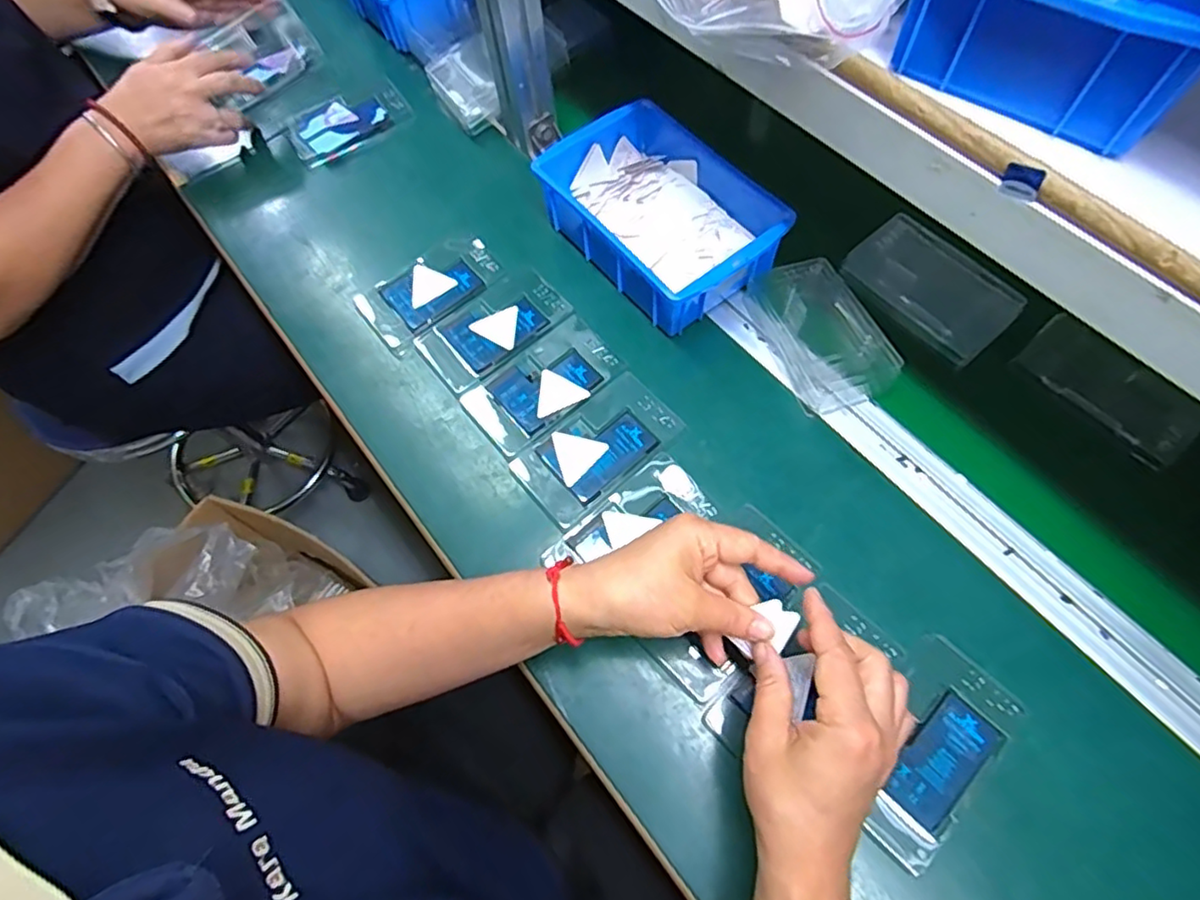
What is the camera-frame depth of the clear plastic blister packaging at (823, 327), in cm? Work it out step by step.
Edges: (771, 269), (867, 400)
Physical size across the view ≈ 13.6 cm
Apparent size = √((867 - 771)² + (400 - 269)²) = 162 px
Focal length ≈ 620 px
Depth = focal length · physical size / apparent size = 620 · 13.6 / 162 = 52.0 cm
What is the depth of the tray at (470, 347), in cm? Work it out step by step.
Edges: (432, 369), (551, 286)
Physical size across the view ≈ 12.7 cm
Apparent size = √((551 - 432)² + (369 - 286)²) = 145 px
Depth = focal length · physical size / apparent size = 620 · 12.7 / 145 = 54.3 cm
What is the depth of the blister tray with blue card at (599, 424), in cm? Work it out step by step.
Edges: (534, 500), (655, 396)
Physical size across the view ≈ 12.6 cm
Apparent size = √((655 - 534)² + (500 - 396)²) = 160 px
Depth = focal length · physical size / apparent size = 620 · 12.6 / 160 = 48.8 cm
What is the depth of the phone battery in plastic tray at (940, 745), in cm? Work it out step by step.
Edges: (979, 666), (873, 839)
Physical size across the view ≈ 12.9 cm
Apparent size = √((979 - 873)² + (839 - 666)²) = 203 px
Depth = focal length · physical size / apparent size = 620 · 12.9 / 203 = 39.4 cm
